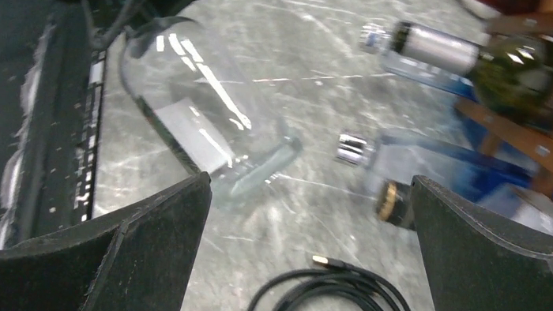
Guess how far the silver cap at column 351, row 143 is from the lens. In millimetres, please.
It's 319 mm away.

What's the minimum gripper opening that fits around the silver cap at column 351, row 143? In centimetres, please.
About 2.5 cm, judging by the image.

